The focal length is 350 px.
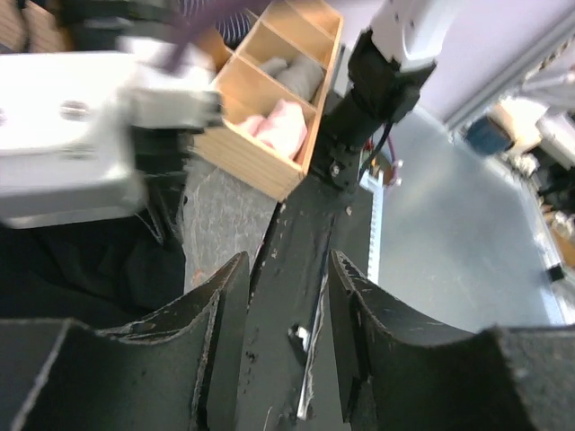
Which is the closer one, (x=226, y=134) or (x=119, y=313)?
(x=119, y=313)

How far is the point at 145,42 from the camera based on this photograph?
156 millimetres

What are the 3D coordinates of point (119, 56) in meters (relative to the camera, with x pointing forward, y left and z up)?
(0.103, 0.051, 0.048)

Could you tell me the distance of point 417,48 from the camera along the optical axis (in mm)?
334

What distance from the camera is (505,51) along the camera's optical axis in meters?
0.62

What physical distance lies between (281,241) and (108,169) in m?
0.25

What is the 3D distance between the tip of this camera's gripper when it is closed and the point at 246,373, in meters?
0.14

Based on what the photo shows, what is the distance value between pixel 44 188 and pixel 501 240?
65.6 cm

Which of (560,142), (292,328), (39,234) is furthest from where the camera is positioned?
(560,142)

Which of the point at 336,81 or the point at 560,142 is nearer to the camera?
the point at 336,81

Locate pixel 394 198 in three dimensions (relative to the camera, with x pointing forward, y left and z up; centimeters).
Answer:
(48.0, -14.0, 2.5)

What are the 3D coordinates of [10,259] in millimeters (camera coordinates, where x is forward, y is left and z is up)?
(211, 171, -26)

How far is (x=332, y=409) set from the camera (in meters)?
0.27

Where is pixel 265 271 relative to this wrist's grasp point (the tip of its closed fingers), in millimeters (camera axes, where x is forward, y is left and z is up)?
(159, 22, -29)

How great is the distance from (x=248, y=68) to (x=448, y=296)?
1.158ft

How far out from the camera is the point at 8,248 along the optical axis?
0.21 metres

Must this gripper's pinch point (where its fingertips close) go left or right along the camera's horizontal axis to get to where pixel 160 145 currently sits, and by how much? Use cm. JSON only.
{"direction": "left", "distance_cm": 5.4}

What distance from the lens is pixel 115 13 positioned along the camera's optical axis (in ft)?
0.49

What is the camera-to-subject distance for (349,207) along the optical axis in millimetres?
409

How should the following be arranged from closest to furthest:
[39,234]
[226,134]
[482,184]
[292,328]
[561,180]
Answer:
[39,234] < [292,328] < [226,134] < [482,184] < [561,180]

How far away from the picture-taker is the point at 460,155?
704 millimetres

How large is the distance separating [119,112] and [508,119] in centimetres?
87.0

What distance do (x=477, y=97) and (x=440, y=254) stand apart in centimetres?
39.1

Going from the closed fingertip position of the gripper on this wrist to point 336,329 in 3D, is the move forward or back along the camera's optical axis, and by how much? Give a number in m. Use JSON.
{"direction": "back", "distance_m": 0.029}

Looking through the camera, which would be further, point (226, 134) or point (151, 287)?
point (226, 134)

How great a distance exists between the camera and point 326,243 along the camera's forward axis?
0.36m

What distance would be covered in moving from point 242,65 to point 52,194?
32.6 centimetres
